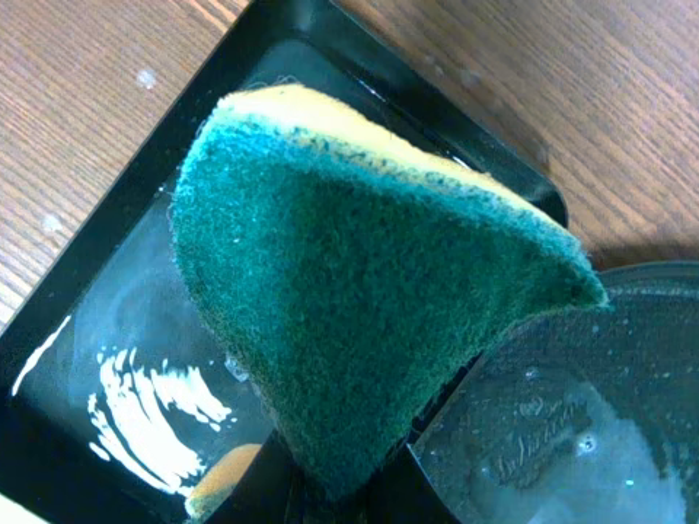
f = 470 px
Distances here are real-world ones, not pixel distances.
Distance from point (507, 26) to point (685, 235)?

0.164 m or so.

For the log: distance between point (259, 502) and point (150, 293)?

Close to 0.214 m.

I'd like the distance from the camera to point (651, 435).

Maybe 0.291 m.

I'm trying to tell which is farther from the camera, point (150, 293) or point (685, 235).

I'd go with point (685, 235).

Using depth, how far is point (606, 264) from point (666, 112)?

Close to 0.097 m.

Which is farther from the spot the photo was taken from, point (259, 502) or point (507, 26)?

I'd go with point (507, 26).

Looking at this photo, what's the depth of point (666, 112)?

0.285 m, roughly.

Camera-to-point (606, 264) range?

I'd estimate 0.285 m.

